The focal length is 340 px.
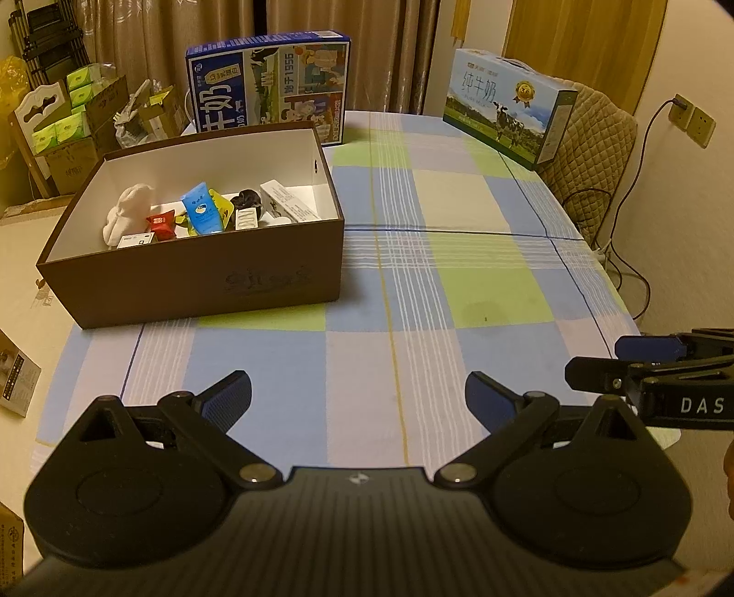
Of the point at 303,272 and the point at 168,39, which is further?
the point at 168,39

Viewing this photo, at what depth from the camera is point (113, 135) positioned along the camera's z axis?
986 mm

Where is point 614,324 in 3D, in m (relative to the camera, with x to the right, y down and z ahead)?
(0.375, 0.048, 0.398)

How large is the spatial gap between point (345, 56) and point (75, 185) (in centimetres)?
117.0

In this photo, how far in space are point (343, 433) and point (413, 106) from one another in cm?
164.5

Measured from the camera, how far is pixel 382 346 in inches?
14.22

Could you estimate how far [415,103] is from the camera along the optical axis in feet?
4.931

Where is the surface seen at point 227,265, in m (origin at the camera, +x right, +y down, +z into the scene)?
(-0.127, -0.025, 0.315)

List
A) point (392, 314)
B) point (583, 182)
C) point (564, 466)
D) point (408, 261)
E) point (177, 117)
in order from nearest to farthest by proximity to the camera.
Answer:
1. point (564, 466)
2. point (392, 314)
3. point (408, 261)
4. point (583, 182)
5. point (177, 117)

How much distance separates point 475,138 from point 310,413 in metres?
0.719

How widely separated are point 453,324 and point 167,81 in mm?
1853

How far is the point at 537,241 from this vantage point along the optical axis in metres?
0.504

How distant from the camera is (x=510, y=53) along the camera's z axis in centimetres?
64.7

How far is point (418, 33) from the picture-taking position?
4.003 ft

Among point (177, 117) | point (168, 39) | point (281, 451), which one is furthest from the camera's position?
point (168, 39)

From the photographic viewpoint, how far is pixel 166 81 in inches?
52.32

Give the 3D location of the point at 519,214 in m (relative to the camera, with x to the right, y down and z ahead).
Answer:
(0.283, -0.136, 0.546)

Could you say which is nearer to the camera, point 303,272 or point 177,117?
point 303,272

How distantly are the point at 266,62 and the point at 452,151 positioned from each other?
41.8 centimetres

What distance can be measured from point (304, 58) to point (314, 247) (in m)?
0.386

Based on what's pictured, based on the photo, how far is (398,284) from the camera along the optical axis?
1.383 ft

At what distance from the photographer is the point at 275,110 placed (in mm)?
537

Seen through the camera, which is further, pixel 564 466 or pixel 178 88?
pixel 178 88
